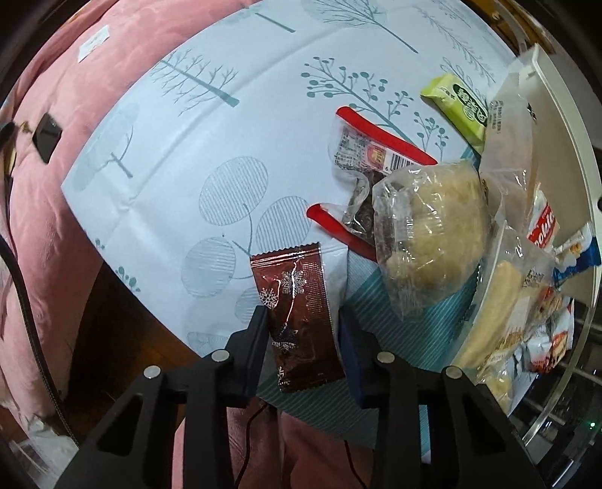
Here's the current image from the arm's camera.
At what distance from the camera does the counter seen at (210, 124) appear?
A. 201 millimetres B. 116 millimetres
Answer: B. 116 millimetres
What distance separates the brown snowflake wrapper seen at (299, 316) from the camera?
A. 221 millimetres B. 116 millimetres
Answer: B. 116 millimetres
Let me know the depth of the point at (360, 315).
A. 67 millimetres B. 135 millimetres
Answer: B. 135 millimetres
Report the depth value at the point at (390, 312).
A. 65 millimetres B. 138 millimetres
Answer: B. 138 millimetres
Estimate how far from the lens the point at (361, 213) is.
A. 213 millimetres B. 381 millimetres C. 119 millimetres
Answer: C. 119 millimetres
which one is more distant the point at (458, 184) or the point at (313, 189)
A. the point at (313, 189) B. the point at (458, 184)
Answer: A. the point at (313, 189)
